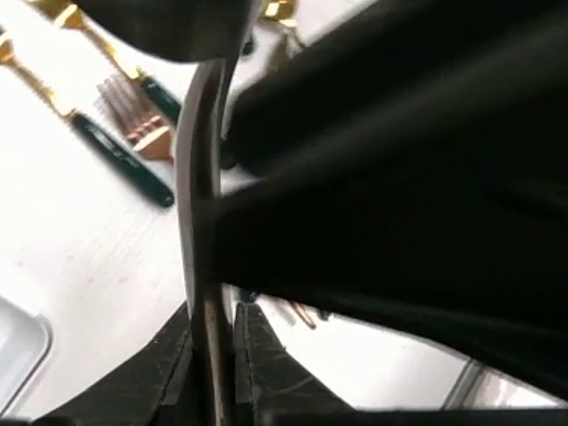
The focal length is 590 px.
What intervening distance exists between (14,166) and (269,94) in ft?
1.049

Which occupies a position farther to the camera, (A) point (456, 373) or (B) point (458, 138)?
(A) point (456, 373)

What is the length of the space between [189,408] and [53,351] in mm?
300

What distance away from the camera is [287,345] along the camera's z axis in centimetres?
42.1

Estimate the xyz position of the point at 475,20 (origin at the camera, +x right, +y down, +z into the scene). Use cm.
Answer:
(2.2, -2.3, 7.3)

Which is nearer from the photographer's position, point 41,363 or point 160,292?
point 41,363

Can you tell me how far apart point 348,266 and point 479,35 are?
0.106 feet

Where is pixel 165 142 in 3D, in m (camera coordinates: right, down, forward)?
(-0.079, -0.046, 0.392)

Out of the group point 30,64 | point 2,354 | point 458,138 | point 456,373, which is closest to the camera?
point 458,138

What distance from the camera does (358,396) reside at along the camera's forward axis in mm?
442

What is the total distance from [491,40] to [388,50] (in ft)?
0.039

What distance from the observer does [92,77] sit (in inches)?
14.94

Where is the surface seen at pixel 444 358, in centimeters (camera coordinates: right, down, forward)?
(12.8, 11.7, 47.5)

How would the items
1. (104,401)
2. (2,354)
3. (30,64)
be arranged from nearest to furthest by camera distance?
(104,401) → (2,354) → (30,64)

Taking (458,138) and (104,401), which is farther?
(104,401)

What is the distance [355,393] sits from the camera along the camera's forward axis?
44.1cm

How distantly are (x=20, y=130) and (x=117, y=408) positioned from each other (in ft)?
1.064

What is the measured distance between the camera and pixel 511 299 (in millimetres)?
64

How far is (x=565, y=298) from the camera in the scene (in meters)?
0.063

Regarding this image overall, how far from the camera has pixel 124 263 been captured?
0.379 meters

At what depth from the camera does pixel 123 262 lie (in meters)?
0.378

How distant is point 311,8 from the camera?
0.448 metres
